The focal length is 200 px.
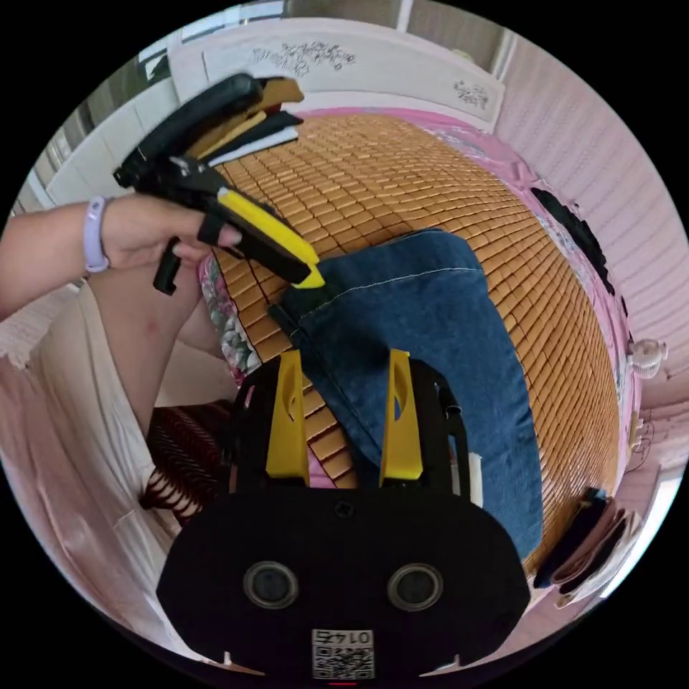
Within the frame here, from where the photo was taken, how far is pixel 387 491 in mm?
47

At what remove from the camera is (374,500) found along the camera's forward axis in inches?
1.78

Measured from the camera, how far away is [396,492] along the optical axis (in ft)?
0.15

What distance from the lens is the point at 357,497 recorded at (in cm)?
4.6

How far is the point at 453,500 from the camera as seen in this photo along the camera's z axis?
43mm

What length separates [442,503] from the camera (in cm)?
4.3

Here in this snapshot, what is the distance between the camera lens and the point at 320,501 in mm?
45

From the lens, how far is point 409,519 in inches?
1.58
